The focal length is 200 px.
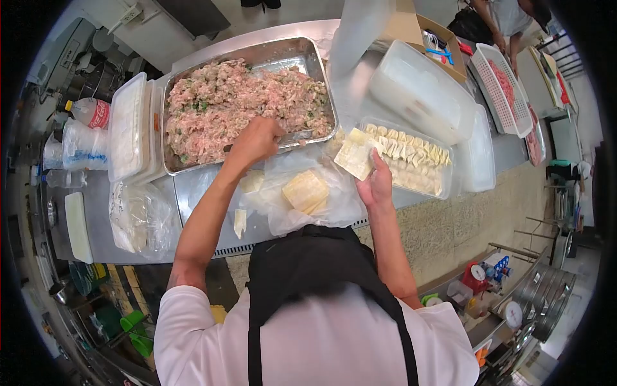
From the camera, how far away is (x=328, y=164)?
50.0cm

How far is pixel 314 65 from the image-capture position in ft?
1.521

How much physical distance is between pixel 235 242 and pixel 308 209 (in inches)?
9.27

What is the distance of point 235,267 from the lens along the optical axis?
4.718ft

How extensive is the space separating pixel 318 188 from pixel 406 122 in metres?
0.319

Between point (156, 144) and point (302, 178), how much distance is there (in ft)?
1.459

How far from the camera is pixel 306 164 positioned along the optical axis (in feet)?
1.668

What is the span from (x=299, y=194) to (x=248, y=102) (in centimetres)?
26.2

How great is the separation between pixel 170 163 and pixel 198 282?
1.271 ft

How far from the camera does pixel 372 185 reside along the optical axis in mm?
370

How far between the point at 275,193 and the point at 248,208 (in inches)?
3.35

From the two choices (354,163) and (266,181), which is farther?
(266,181)

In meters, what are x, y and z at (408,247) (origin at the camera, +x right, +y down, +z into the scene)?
(0.859, 0.475, 1.501)

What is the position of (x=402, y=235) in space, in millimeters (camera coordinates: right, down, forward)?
(795, 361, 1503)

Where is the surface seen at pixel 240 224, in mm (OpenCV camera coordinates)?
(-188, 87, 516)

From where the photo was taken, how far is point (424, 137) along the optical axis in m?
0.480

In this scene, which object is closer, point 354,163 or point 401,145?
point 354,163

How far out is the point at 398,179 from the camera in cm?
50.3

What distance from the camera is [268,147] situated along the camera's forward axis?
1.087 ft

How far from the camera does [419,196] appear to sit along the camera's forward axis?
1.739 ft
